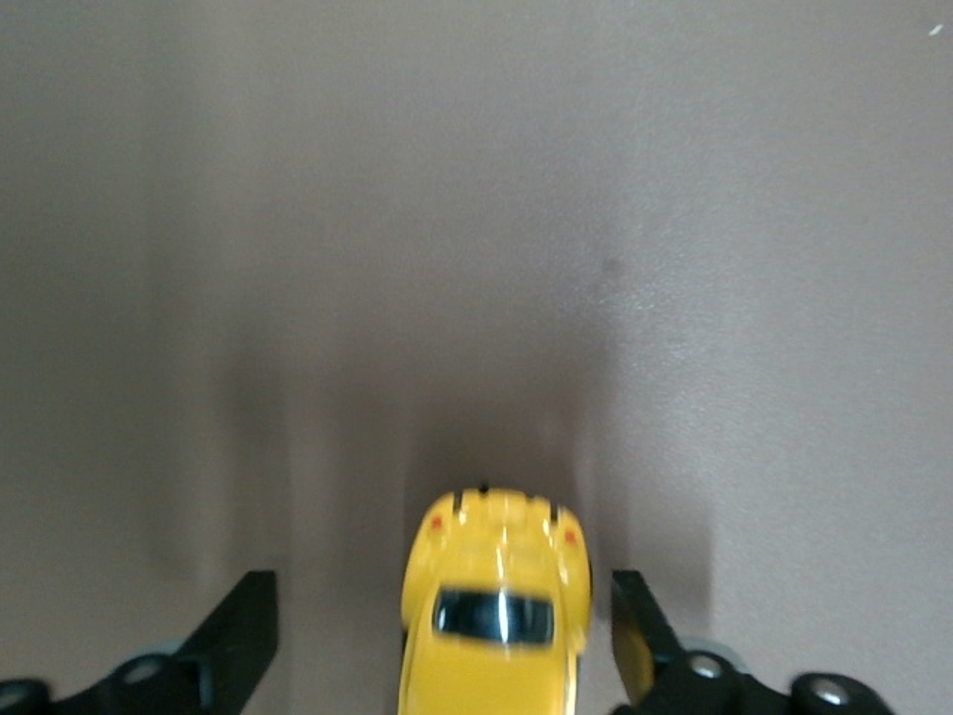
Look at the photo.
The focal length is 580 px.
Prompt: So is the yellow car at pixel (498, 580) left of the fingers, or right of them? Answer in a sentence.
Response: Compared with the jaws, the yellow car at pixel (498, 580) is off to the right.

